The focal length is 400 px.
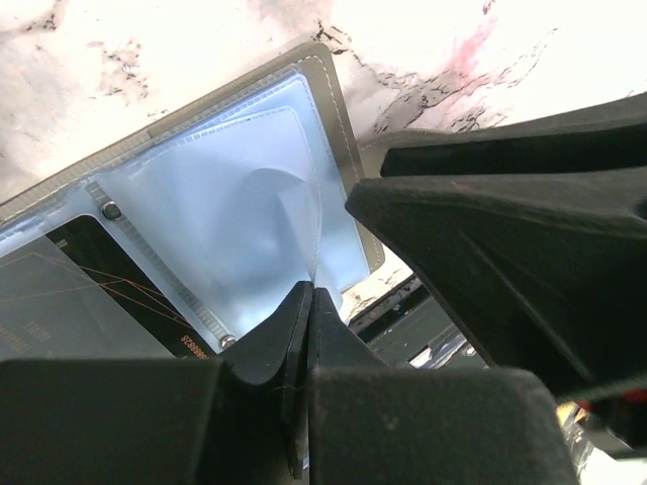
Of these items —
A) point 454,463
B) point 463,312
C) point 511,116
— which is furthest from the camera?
point 511,116

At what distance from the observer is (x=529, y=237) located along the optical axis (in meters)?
0.088

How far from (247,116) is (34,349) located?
3.73 inches

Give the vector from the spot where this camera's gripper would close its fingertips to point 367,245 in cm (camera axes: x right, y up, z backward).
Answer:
(2.4, 2.0, -2.2)

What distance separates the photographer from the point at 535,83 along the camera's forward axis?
0.183 meters

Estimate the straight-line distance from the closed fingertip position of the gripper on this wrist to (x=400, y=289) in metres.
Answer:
0.086

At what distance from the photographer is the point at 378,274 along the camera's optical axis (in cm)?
19.4

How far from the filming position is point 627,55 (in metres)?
0.208

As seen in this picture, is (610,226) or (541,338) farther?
(541,338)

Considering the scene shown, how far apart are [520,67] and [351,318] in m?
0.141

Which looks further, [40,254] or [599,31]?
[599,31]

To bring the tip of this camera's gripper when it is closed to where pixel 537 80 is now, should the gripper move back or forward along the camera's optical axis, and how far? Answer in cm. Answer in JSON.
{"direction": "forward", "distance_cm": 3.4}

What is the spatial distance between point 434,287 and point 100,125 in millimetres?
104

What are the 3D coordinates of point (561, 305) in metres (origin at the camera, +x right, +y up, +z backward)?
(0.056, -0.014, -0.094)

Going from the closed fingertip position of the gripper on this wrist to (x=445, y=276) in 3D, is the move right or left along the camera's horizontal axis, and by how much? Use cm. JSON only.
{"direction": "right", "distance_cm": 4.1}

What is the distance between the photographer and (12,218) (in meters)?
0.102

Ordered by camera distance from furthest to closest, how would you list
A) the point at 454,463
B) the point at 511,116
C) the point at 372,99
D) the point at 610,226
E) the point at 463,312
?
the point at 511,116
the point at 372,99
the point at 463,312
the point at 610,226
the point at 454,463

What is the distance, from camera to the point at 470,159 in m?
0.120

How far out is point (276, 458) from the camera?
64mm

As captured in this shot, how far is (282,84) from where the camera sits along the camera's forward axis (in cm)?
12.1

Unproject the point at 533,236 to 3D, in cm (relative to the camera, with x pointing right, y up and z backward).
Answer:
(4.6, 0.2, -8.7)

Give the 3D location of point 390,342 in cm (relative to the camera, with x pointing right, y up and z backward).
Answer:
(3.8, -5.6, -23.5)

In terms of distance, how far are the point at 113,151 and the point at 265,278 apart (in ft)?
0.215

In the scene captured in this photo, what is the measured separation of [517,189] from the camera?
87 millimetres

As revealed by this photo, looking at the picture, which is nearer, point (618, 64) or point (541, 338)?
point (541, 338)

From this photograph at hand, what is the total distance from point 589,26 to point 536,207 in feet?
0.524
